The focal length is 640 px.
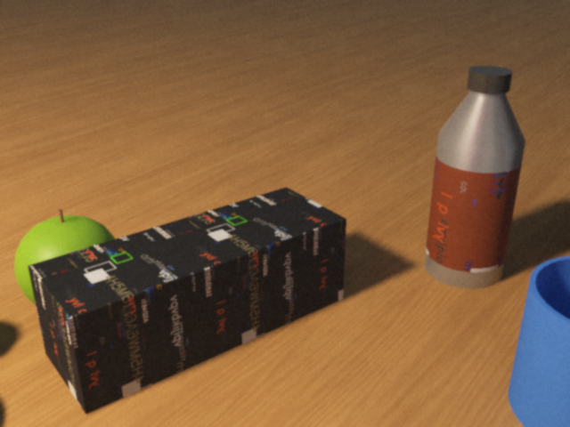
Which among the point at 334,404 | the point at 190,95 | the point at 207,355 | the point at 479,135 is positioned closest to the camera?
the point at 334,404

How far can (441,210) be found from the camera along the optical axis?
1.607ft

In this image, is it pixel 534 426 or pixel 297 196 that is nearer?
pixel 534 426

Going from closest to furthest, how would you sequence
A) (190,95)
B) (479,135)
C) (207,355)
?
1. (207,355)
2. (479,135)
3. (190,95)

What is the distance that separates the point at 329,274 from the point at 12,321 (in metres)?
0.230

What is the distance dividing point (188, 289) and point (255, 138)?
1.476 feet

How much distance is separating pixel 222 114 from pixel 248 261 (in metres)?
0.528

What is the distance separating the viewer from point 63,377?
0.402 metres

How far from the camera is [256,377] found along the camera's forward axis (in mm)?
409

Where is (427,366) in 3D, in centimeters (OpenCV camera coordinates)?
(9.2, 9.9, 41.9)

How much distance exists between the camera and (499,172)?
18.09 inches

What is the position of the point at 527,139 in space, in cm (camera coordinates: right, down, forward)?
(30.7, -9.4, 81.5)

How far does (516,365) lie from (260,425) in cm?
15.3

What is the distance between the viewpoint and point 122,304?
1.204 ft

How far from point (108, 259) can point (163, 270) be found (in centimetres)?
4.0

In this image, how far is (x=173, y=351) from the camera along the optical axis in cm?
40.3

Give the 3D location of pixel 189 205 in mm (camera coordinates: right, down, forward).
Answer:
(-95, -8, 640)

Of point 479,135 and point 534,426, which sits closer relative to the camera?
point 534,426

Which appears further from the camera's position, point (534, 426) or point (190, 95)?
point (190, 95)

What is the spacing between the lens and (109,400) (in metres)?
0.386

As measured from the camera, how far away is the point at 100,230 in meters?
0.461

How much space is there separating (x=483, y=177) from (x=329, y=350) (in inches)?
6.51

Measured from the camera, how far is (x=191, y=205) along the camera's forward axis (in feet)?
2.094
